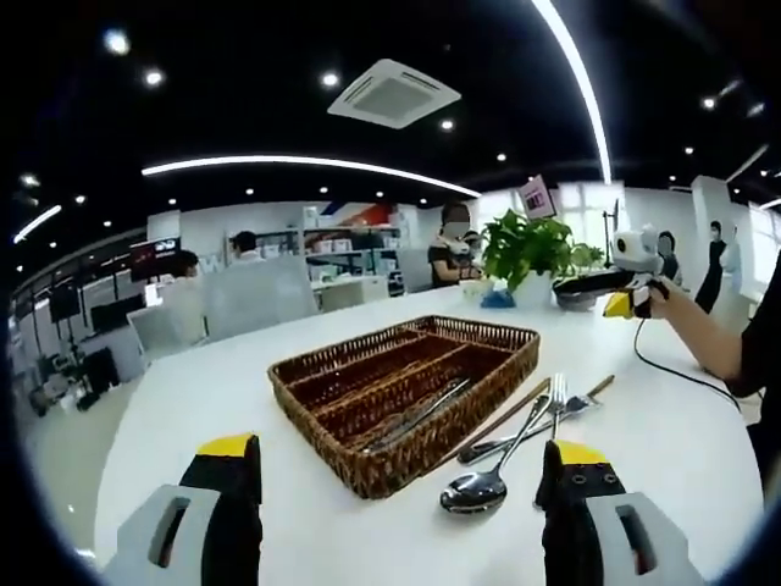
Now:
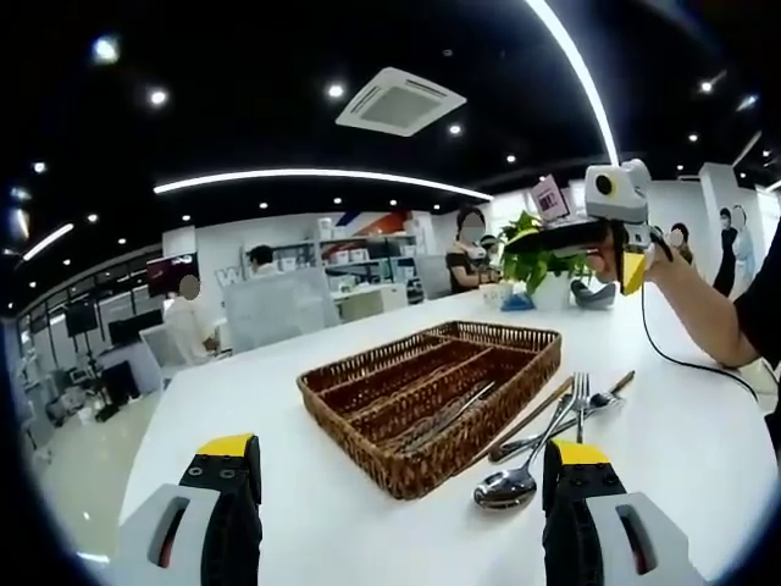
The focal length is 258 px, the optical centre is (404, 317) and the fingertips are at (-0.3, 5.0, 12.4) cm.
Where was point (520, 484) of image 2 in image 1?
[488, 488]
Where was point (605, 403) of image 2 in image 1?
[582, 407]
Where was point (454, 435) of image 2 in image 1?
[421, 434]
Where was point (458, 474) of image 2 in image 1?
[426, 474]
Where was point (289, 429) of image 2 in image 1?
[259, 421]
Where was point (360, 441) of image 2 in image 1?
[325, 437]
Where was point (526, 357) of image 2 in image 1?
[502, 355]
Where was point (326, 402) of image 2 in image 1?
[294, 394]
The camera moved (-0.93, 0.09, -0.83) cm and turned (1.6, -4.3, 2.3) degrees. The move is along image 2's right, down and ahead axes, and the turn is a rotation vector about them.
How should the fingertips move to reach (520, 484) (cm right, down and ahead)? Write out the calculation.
In image 1: (488, 488)
Lens distortion: too large to triangulate
Depth ≈ 14.5 cm
Right of the camera ≈ 8.4 cm
Down from the camera ≈ 12.1 cm
Offset = (right, down, depth) - fingertips = (8.4, 12.1, 14.5) - (-0.3, 5.0, 12.4) = (8.7, 7.1, 2.1) cm
Between the fingers? no
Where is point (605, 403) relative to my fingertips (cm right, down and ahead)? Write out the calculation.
In image 1: (582, 407)
Lens distortion: too large to triangulate
Depth ≈ 21.6 cm
Right of the camera ≈ 23.1 cm
Down from the camera ≈ 9.8 cm
Offset = (right, down, depth) - fingertips = (23.1, 9.8, 21.6) - (-0.3, 5.0, 12.4) = (23.4, 4.8, 9.2) cm
Between the fingers? no
